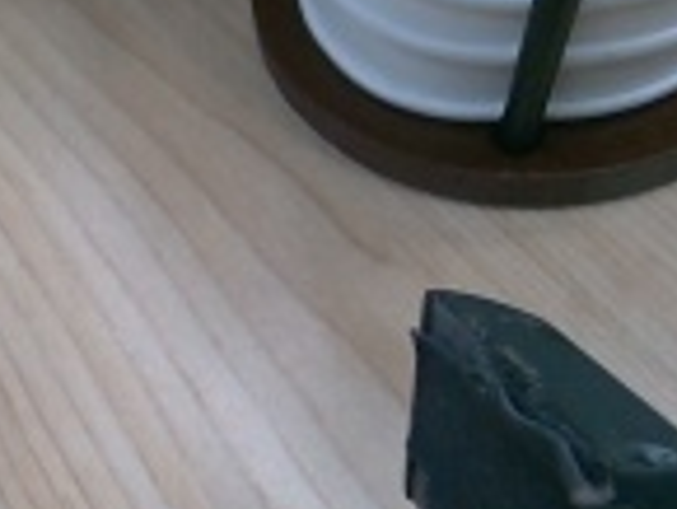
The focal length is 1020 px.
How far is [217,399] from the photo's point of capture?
0.180 meters

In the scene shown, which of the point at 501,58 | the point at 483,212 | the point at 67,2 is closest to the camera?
the point at 501,58

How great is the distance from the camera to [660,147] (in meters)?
0.189

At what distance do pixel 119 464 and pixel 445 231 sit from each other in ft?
0.240

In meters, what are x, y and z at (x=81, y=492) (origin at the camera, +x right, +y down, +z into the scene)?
(-0.045, 0.042, 0.173)

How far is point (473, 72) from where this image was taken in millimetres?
179

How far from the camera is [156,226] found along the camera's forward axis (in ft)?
0.651

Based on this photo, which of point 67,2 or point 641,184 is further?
point 67,2

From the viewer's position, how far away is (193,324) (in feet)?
0.615

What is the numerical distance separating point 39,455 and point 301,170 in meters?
0.075

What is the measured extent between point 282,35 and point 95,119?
4.2 cm

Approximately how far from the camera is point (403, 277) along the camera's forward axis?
19.1cm

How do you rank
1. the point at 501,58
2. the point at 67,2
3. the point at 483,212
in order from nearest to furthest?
the point at 501,58, the point at 483,212, the point at 67,2

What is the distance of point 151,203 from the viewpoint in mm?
201

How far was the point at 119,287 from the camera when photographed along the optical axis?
19.2cm

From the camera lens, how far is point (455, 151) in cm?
19.0

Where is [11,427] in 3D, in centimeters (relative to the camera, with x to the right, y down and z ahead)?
(-6.0, 3.2, 17.9)

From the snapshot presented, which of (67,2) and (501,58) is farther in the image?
(67,2)

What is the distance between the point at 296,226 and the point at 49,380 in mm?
55

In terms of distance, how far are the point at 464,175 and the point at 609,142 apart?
24mm

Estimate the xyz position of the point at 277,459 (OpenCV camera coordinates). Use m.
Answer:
(-0.011, 0.035, 0.175)
